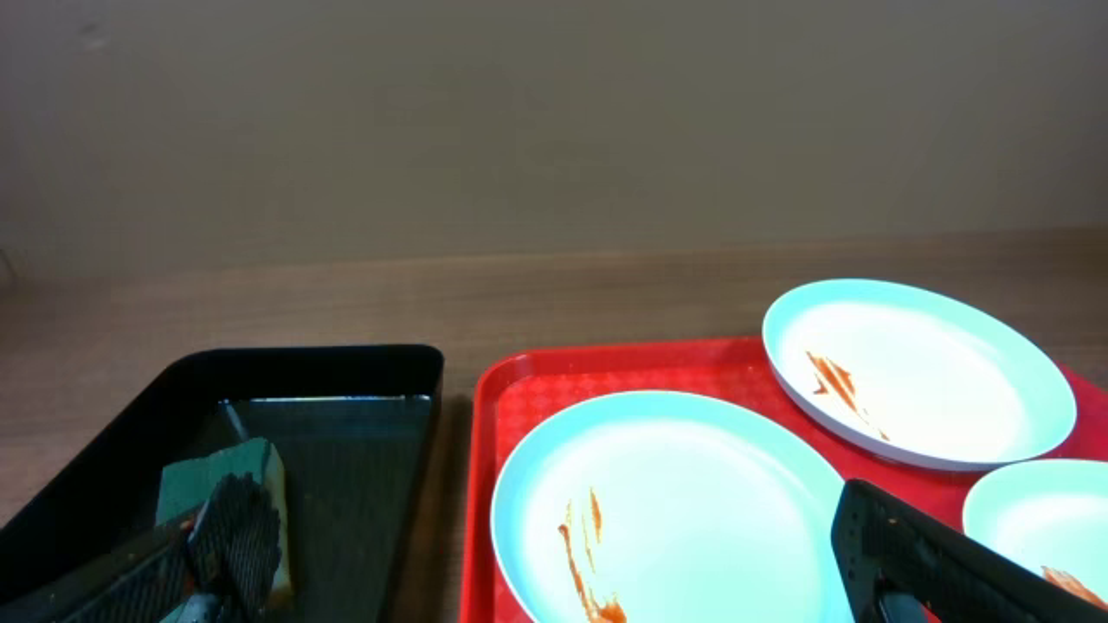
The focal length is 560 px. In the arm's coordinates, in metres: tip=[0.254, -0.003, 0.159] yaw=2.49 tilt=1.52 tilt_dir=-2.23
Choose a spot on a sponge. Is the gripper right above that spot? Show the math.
Sponge: at (191, 478)
Where the gripper would land: below the image
Error right in the image: about -0.192 m
Error up in the image: about 0.146 m
Image right, in the arm's axes = (cos(yaw), sin(yaw)) = (cos(2.49), sin(2.49)) = (-0.795, 0.606)
Image up, in the arm's axes = (-sin(yaw), cos(yaw)) = (-0.606, -0.795)
Move = error right * image right + error up * image up = -0.192 * (-0.795, 0.606) + 0.146 * (-0.606, -0.795) = (0.064, -0.232) m
New position = tip + move = (0.254, -0.003) + (0.064, -0.232) = (0.318, -0.235) m
Length of the move = sqrt(0.064^2 + (-0.232)^2) = 0.241 m
Lined up (within 0.02 m)? 0.241 >= 0.02, so no
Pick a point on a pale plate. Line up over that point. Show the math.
Pale plate: at (1036, 504)
Where the gripper would land: below the image
Error right in the image: about 0.250 m
Error up in the image: about 0.138 m
Image right, in the arm's axes = (cos(yaw), sin(yaw)) = (cos(2.49), sin(2.49)) = (-0.795, 0.606)
Image up, in the arm's axes = (-sin(yaw), cos(yaw)) = (-0.606, -0.795)
Move = error right * image right + error up * image up = 0.250 * (-0.795, 0.606) + 0.138 * (-0.606, -0.795) = (-0.282, 0.042) m
New position = tip + move = (0.254, -0.003) + (-0.282, 0.042) = (-0.028, 0.039) m
Length of the move = sqrt((-0.282)^2 + 0.042^2) = 0.285 m
Lined up to begin with (within 0.02 m)? 0.285 >= 0.02, so no
